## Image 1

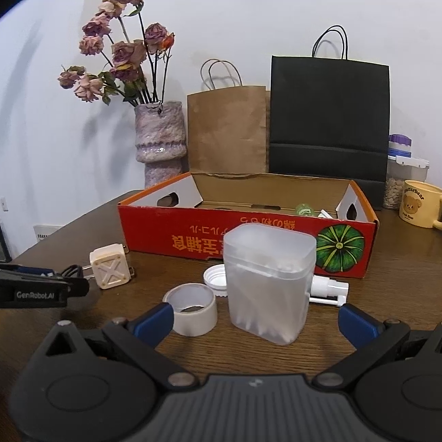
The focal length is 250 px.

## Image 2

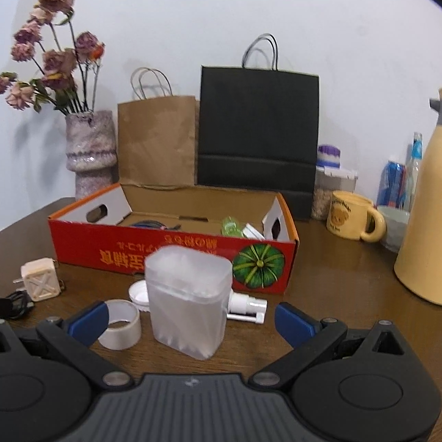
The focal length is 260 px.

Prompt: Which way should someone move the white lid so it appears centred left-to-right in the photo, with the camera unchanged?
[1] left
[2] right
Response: 2

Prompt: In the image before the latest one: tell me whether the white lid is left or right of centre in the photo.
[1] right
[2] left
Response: 1

